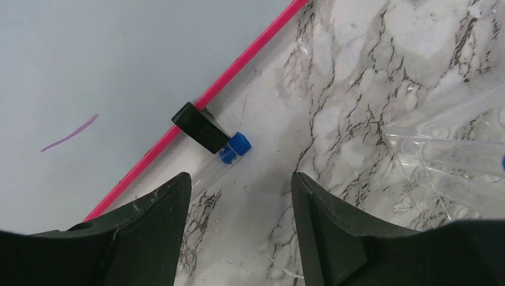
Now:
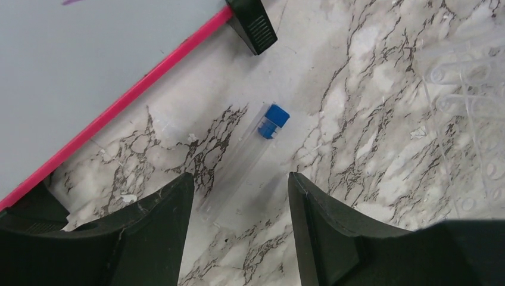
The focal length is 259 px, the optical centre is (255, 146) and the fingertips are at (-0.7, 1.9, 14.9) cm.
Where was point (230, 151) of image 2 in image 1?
[210, 232]
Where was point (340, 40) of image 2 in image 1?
[302, 123]
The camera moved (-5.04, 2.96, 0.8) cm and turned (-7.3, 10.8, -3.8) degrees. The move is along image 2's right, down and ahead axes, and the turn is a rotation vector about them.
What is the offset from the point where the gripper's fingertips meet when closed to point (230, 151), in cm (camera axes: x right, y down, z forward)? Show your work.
In image 1: (210, 232)
Lens distortion: small
Corrected for the turn = (210, 232) rotated by (7.3, -10.8, 3.8) degrees = (155, 195)
Disparity in x = 155 - 230 = -75 px
Pixels from centre = 155 - 255 = -100 px
Depth = (focal length × move right - pixels from centre × move ahead) / disparity = (259 × (-5.04) - (-100) × 0.8) / (-75) = (-1305.36 - (-80)) / (-75) = -1225.36 / (-75) = 16.3 cm
Right of the camera = (x - centre x) × depth / focal length = (230 - 255) × 16.3 / 259 = -1.6 cm
Down from the camera = (y - centre y) × depth / focal length = (151 - 146) × 16.3 / 259 = 0.3 cm
Offset = (right, down, depth) - fingertips = (-1.6, 0.3, 16.3) - (-0.7, 1.9, 14.9) = (-0.9, -1.6, 1.4) cm
Between the fingers? no
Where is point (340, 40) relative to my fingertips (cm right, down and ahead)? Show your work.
In image 1: (302, 123)
Lens distortion: small
Corrected for the turn = (302, 123) rotated by (7.3, -10.8, 3.8) degrees = (256, 91)
Disparity in x = 256 - 340 = -84 px
Pixels from centre = 256 - 255 = 1 px
Depth = (focal length × move right - pixels from centre × move ahead) / disparity = (259 × (-5.04) - 1 × 0.8) / (-84) = (-1305.36 - 0.8) / (-84) = -1306.16 / (-84) = 15.5 cm
Right of the camera = (x - centre x) × depth / focal length = (340 - 255) × 15.5 / 259 = 5.1 cm
Down from the camera = (y - centre y) × depth / focal length = (40 - 146) × 15.5 / 259 = -6.3 cm
Offset = (right, down, depth) - fingertips = (5.1, -6.3, 15.5) - (-0.7, 1.9, 14.9) = (5.8, -8.2, 0.6) cm
Between the fingers? no
